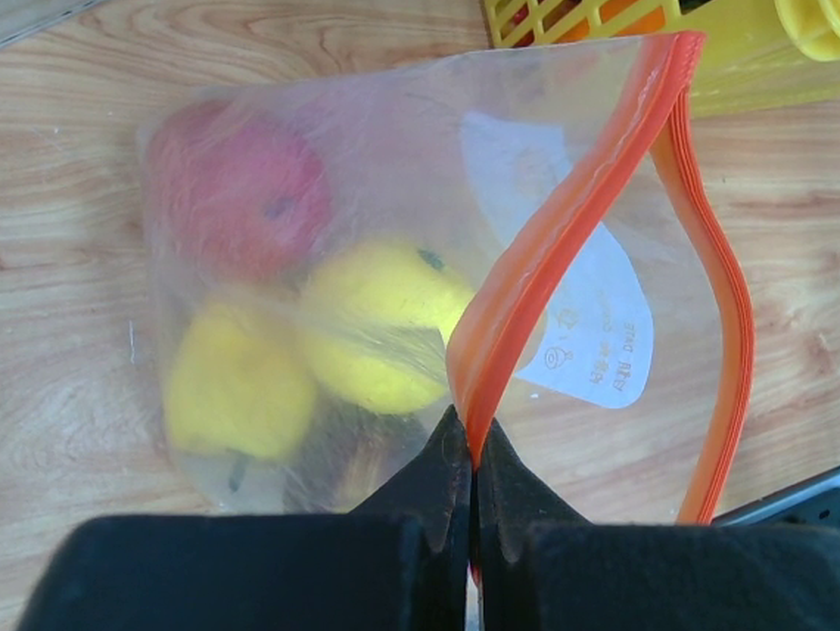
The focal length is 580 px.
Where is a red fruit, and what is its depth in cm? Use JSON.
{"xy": [239, 190], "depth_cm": 31.0}
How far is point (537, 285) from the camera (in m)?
0.117
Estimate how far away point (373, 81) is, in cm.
34.3
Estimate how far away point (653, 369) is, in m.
0.449
